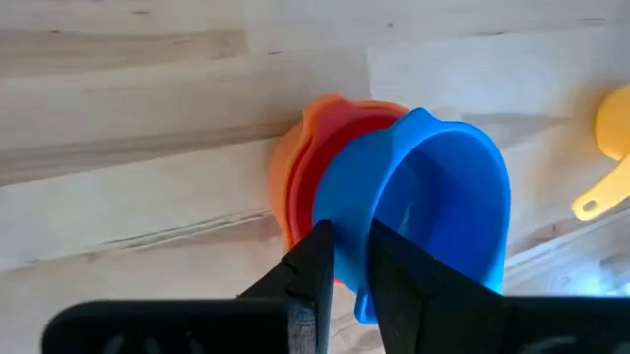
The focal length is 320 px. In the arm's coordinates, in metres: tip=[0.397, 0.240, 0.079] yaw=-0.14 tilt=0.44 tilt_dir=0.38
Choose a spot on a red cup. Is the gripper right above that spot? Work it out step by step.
Red cup: pixel (307, 198)
Spot straight below the gripper: (285, 190)
Offset right in the image ≈ -0.009 m (measured parallel to the ground, though from here the point appears right of the landing spot)
Offset up in the image ≈ 0.009 m (measured parallel to the ground, though from here the point appears below the landing spot)
Image right, in the arm's axes = (cos(yaw), sin(yaw)) = (cos(-0.14), sin(-0.14)) = (0.990, -0.140)
Image up, in the arm's axes = (-sin(yaw), cos(yaw)) = (0.140, 0.990)
Move = offset right · image right + offset up · image up = -0.009 · (0.990, -0.140) + 0.009 · (0.140, 0.990) = (-0.008, 0.010) m
Target = tip + move = (0.397, 0.240) + (-0.008, 0.010) = (0.389, 0.250) m
Length of the move = √((-0.008)² + 0.010²) = 0.013 m
Lined up (within 0.02 m)? 0.013 < 0.02, so yes
